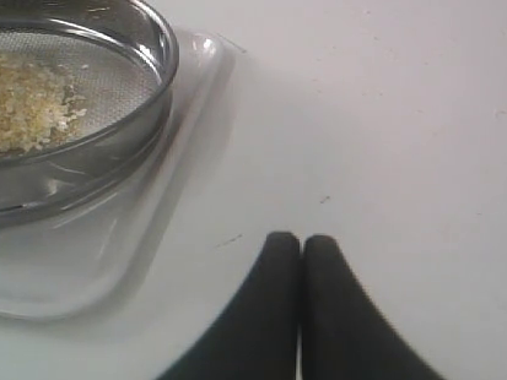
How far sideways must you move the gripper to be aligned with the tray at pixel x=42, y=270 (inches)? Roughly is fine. left by 5 in
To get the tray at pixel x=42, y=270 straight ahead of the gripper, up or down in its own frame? down
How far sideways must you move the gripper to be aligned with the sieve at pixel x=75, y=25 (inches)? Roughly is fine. left by 6 in
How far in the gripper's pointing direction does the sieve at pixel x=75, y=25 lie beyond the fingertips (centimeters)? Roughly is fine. approx. 33 cm
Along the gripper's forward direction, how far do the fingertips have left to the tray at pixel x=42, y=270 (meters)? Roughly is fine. approx. 0.15 m
